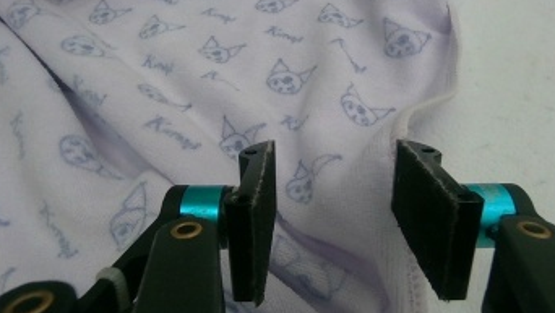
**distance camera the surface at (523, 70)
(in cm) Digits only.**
18.4

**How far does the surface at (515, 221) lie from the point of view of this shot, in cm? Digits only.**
6.7

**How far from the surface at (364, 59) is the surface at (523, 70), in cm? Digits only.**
8.7

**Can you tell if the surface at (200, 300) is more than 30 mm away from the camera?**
yep

